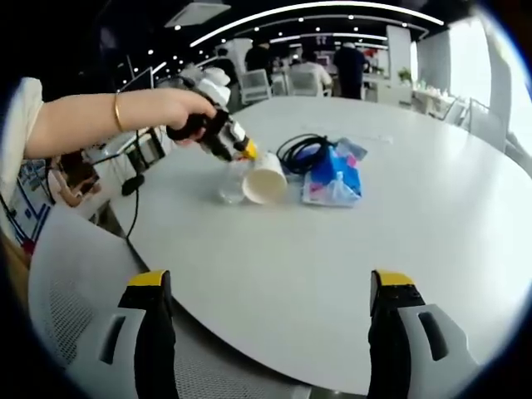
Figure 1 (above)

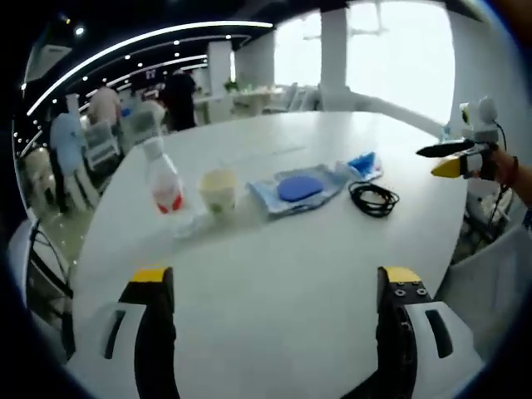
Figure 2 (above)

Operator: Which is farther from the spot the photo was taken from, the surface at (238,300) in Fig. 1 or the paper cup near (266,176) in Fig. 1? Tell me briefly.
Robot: The paper cup near (266,176) in Fig. 1 is the farther one.
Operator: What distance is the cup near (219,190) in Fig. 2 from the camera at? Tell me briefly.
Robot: Around 258 mm.
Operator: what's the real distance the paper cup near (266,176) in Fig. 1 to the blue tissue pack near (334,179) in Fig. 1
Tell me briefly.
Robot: Looks like 107 mm.
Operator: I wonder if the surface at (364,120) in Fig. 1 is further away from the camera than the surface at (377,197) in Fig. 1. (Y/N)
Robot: Y
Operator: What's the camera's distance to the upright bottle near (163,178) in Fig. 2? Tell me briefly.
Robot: Approximately 211 mm.
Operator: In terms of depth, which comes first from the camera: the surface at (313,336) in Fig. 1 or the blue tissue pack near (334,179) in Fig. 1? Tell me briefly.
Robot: The surface at (313,336) in Fig. 1 is closer.
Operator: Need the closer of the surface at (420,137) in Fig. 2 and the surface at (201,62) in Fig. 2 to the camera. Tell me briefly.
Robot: Closer: the surface at (420,137) in Fig. 2
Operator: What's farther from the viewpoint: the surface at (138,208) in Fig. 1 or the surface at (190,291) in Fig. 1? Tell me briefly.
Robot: The surface at (138,208) in Fig. 1 is the farther one.
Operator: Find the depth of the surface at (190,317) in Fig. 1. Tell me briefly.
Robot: 172 mm from the camera.
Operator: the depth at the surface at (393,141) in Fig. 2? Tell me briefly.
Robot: 742 mm from the camera.
